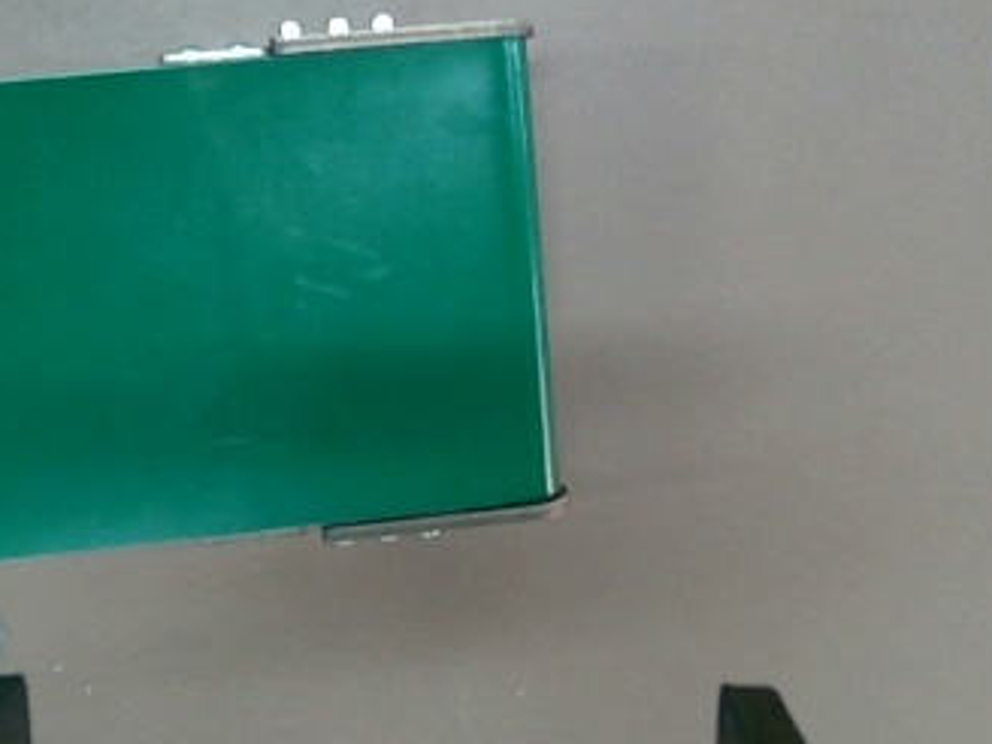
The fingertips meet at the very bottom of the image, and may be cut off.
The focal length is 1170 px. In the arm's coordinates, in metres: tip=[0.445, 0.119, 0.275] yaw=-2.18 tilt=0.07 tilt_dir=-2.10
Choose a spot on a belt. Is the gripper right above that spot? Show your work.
Belt: at (1, 328)
Spot straight below the gripper: (371, 404)
Gap right in the picture ~ -0.114 m
Gap up in the picture ~ 0.027 m
Picture right, in the arm's axes = (cos(yaw), sin(yaw)) = (cos(-2.18), sin(-2.18)) = (-0.572, -0.820)
Picture up, in the arm's axes = (-sin(yaw), cos(yaw)) = (0.820, -0.572)
Move = gap right * picture right + gap up * picture up = -0.114 * (-0.572, -0.820) + 0.027 * (0.820, -0.572) = (0.087, 0.078) m
Goal = tip + move = (0.445, 0.119) + (0.087, 0.078) = (0.532, 0.197) m
Distance to move = sqrt(0.087**2 + 0.078**2) = 0.117 m
Lined up (within 0.02 m)? 0.117 >= 0.02, so no
